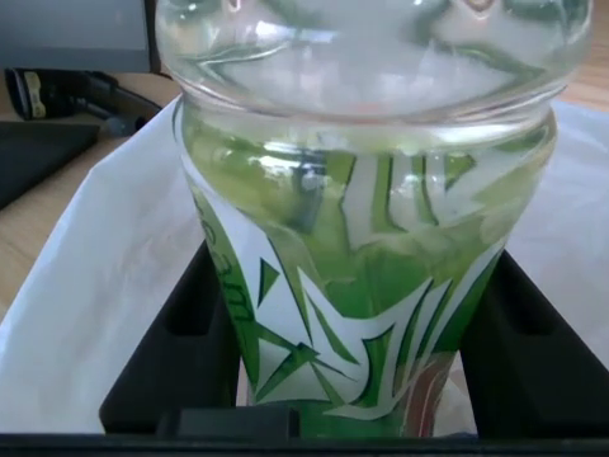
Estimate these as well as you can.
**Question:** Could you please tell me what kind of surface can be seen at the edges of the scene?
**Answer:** A light wood-look surface

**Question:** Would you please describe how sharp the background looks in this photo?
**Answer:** The background looks somewhat soft and lacks fine detail.

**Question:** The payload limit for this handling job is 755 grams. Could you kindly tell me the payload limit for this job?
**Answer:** 755 grams

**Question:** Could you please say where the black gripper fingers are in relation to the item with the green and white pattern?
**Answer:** The black gripper fingers are on either side of the green and white patterned item.

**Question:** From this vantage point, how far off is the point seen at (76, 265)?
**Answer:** 125 mm.

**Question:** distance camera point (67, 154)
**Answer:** 400 mm.

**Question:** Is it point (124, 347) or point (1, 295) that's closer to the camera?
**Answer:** Point (124, 347).

